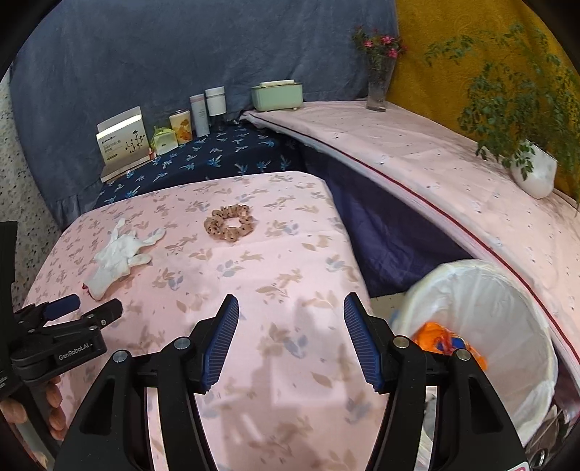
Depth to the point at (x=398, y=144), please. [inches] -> 18.8 inches.
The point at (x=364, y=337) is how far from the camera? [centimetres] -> 8.3 centimetres.
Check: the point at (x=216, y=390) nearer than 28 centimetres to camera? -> Yep.
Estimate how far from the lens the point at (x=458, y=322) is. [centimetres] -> 26.8 centimetres.
